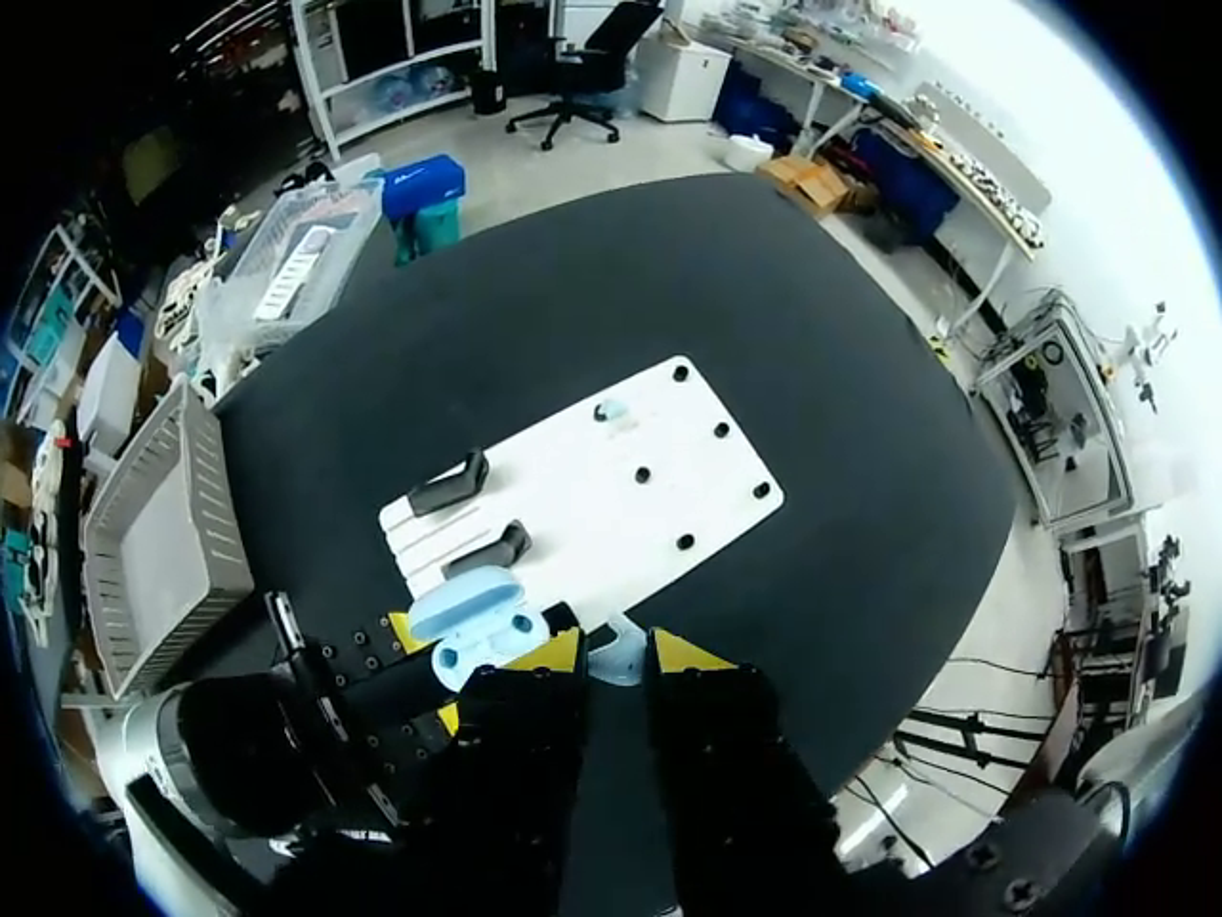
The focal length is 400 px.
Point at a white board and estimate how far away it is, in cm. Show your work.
Position in the image: (604, 530)
Edge pixels: (531, 426), (633, 605)
Span in the image = sqrt((633 - 531)**2 + (605 - 426)**2) = 206 px
Real span ~ 16.0 cm
Depth = focal length * real span / span in the image = 400 * 16.0 / 206 = 31.1 cm
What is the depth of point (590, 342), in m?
0.354
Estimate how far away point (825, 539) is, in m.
0.325
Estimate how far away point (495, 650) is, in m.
0.140
